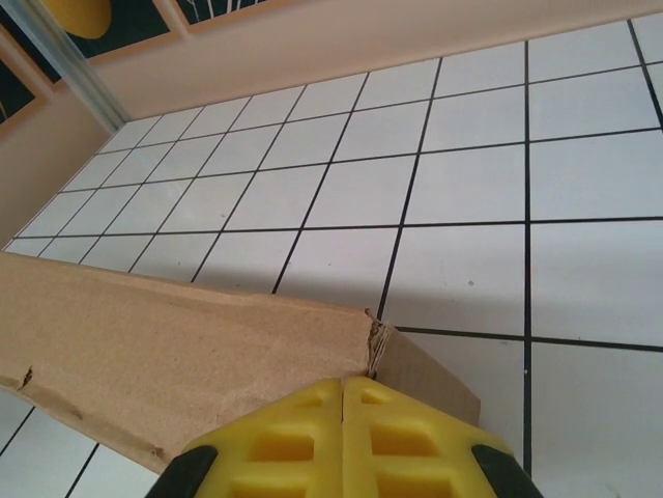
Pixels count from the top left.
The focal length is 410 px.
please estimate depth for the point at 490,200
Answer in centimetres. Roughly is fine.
34

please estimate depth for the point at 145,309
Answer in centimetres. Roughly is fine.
17

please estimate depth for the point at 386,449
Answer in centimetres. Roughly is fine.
7

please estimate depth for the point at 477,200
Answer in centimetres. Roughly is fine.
34

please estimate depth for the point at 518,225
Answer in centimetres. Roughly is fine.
31

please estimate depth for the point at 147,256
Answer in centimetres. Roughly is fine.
46

